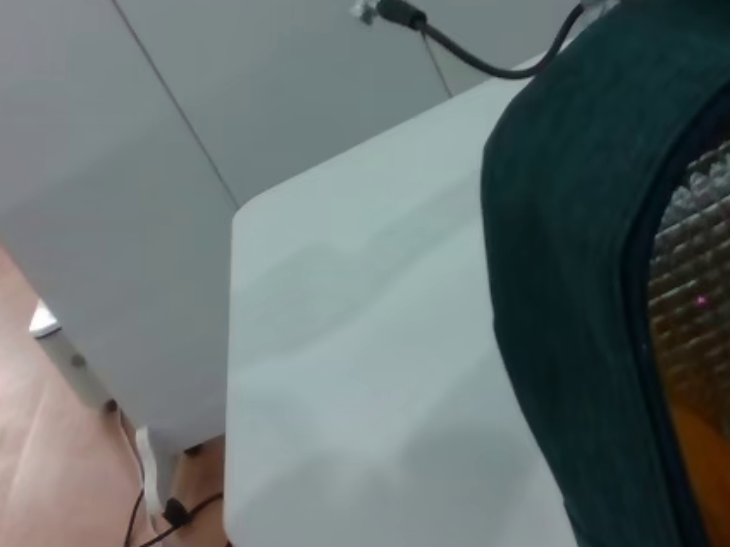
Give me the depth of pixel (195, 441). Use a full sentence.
The z-distance from the camera to pixel (195, 441) is 74.6 inches.

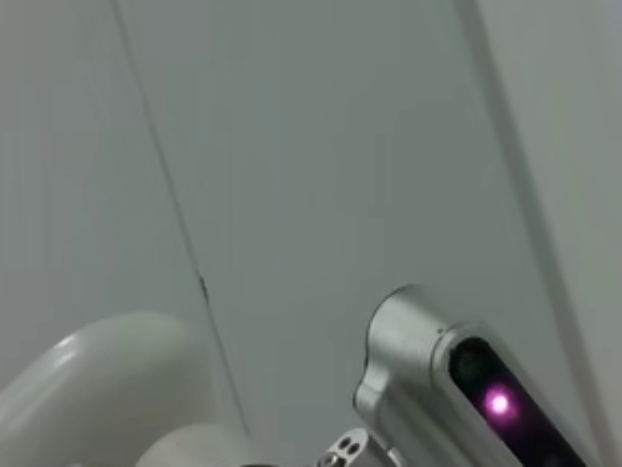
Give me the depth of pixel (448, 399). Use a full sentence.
The z-distance from the camera to pixel (448, 399) is 15.6 inches.

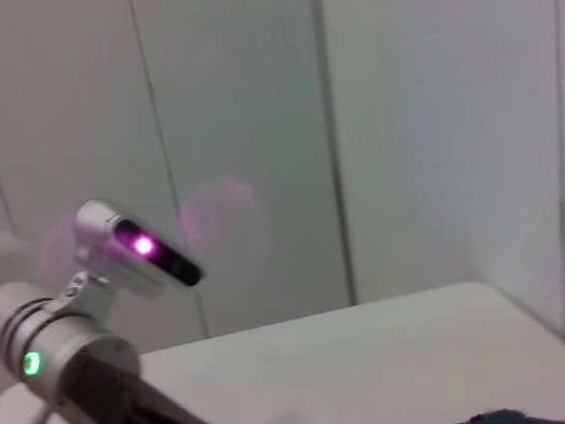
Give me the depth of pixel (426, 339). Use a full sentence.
The z-distance from the camera to pixel (426, 339) is 26.5 inches.

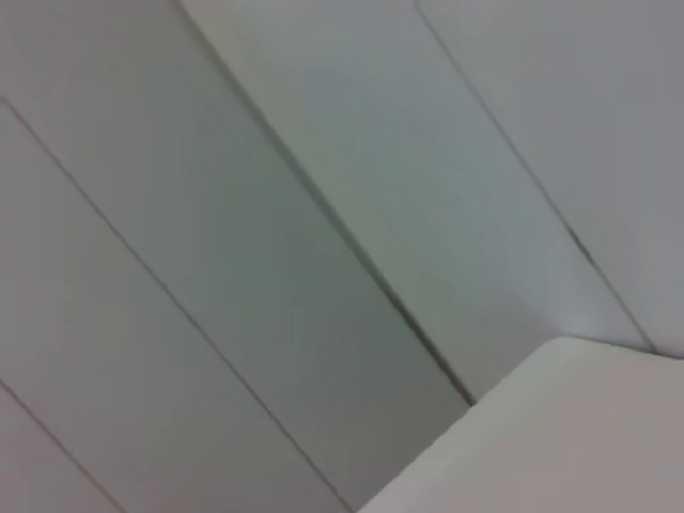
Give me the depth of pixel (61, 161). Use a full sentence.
The z-distance from the camera to pixel (61, 161) is 50.1 inches.

